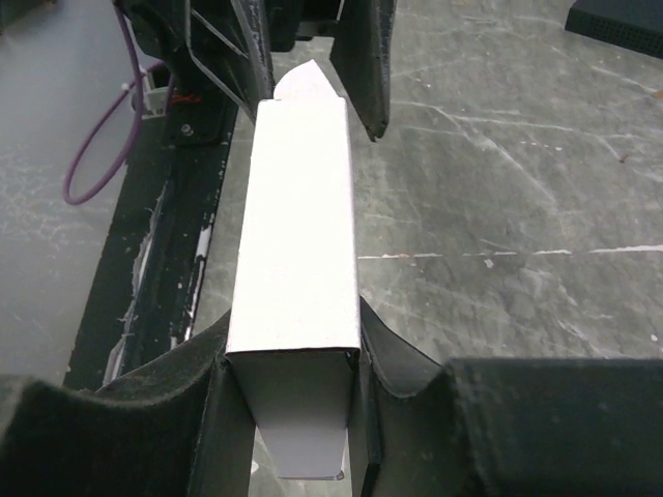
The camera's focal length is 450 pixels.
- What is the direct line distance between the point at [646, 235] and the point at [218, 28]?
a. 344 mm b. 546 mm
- a. 344 mm
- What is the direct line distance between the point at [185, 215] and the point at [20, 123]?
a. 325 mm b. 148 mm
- a. 325 mm
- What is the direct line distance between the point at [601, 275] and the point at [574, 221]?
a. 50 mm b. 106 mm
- a. 50 mm
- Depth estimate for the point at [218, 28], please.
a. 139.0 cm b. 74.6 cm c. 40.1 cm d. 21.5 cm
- d. 21.5 cm
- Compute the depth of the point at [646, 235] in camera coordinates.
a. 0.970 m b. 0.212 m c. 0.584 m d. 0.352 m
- d. 0.352 m
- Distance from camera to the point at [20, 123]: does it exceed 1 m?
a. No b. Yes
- a. No
